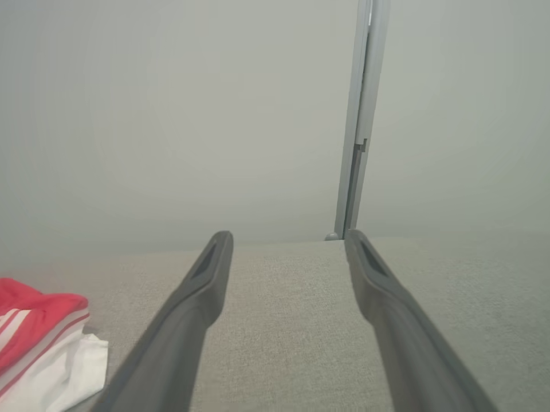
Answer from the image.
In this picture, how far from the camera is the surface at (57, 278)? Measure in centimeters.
37.5 cm.
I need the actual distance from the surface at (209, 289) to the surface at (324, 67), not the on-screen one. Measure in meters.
0.655 m.
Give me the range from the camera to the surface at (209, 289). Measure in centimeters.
7.7 cm.
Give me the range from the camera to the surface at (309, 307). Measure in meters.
0.302 m.
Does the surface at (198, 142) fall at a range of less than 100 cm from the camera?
Yes.
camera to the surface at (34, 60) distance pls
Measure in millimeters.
539 mm.
